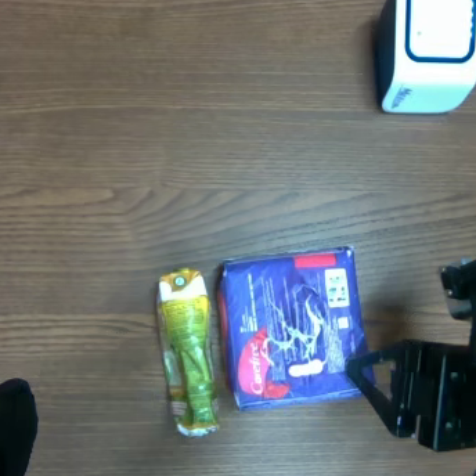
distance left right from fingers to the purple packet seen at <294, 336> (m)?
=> right by 0.025
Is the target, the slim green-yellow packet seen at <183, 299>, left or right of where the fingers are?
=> left
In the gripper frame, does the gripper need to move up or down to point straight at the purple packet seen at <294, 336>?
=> down
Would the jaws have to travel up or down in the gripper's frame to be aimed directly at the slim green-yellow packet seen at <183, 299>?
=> down
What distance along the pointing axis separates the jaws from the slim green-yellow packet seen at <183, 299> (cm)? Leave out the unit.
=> 24.8
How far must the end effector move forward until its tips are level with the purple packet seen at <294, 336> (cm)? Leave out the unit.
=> 23.5
